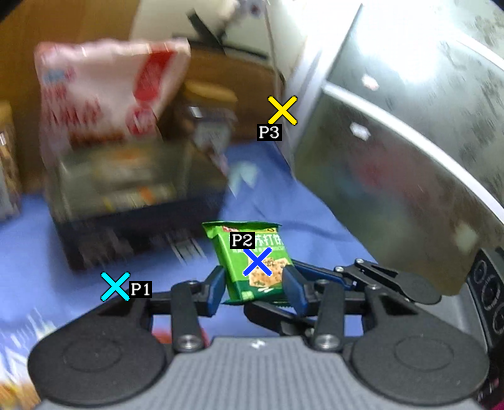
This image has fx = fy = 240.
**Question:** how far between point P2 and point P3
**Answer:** I get 0.524 meters.

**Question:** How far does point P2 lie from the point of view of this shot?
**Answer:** Roughly 0.164 meters from the viewpoint.

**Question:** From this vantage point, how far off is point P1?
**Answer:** Roughly 0.205 meters from the viewpoint.

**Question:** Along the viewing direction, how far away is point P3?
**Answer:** I'd say 0.579 meters.

